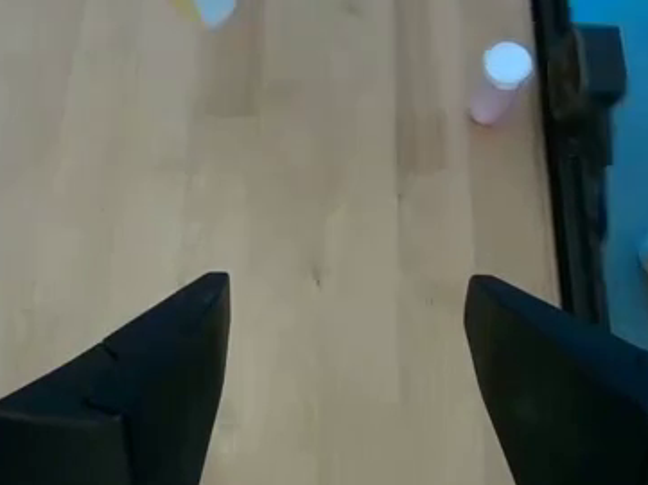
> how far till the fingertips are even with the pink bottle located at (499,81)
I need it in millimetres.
Something like 239 millimeters.
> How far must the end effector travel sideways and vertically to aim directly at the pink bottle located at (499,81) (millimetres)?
Move the gripper 105 millimeters to the right and 9 millimeters up.
